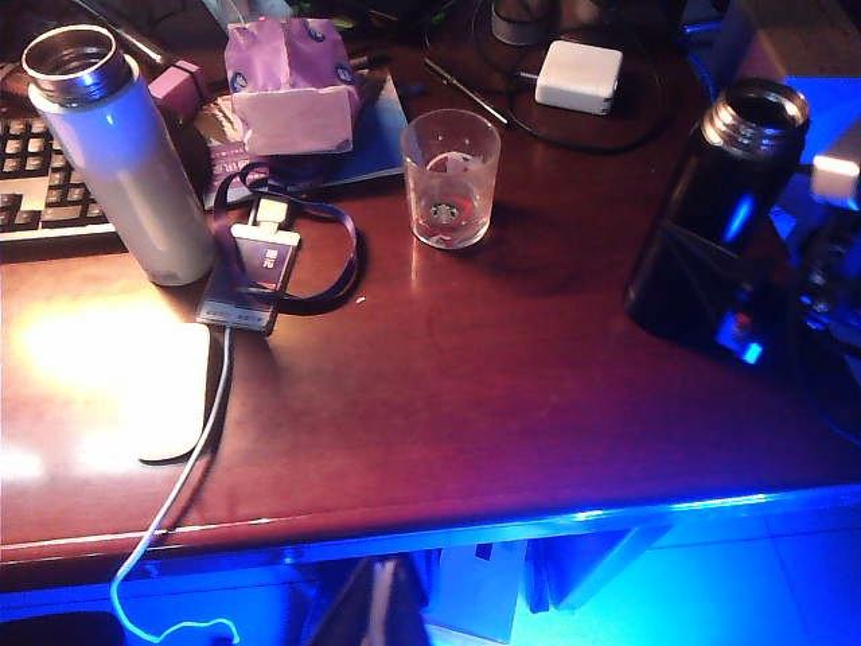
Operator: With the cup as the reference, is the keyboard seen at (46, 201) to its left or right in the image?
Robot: Left.
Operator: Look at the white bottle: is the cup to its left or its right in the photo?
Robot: Right.
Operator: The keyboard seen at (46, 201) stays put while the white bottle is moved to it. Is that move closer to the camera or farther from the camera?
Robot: Farther.
